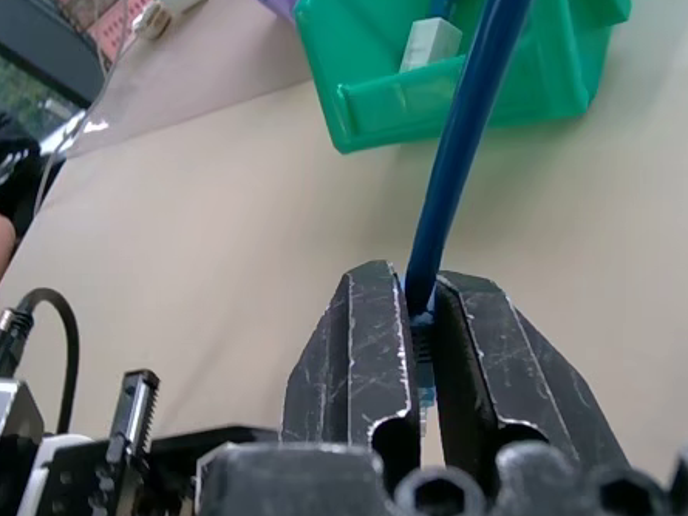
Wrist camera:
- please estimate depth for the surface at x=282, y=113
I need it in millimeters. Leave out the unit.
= 380
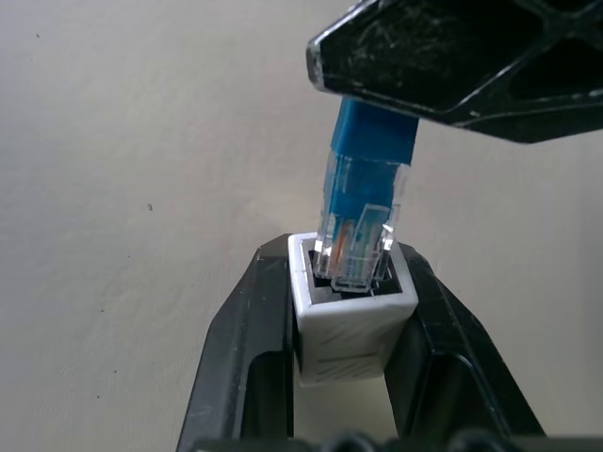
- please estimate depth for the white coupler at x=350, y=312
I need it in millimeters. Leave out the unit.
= 64
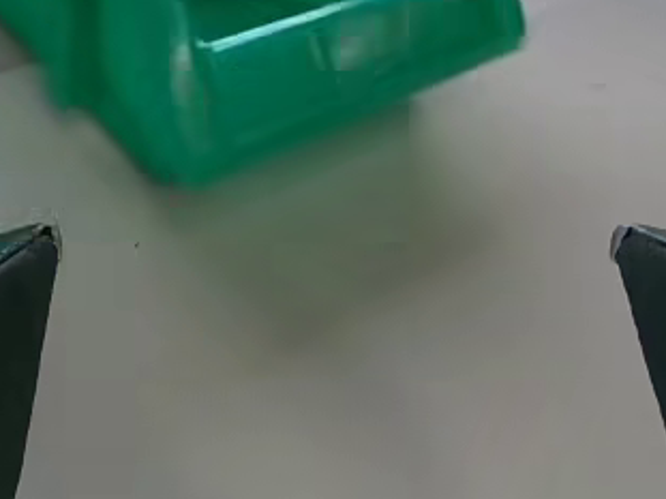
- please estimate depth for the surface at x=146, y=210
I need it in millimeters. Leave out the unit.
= 202
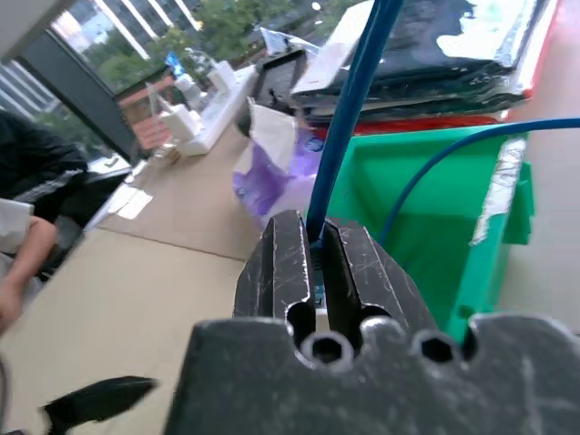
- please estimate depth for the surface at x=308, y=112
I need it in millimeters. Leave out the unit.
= 364
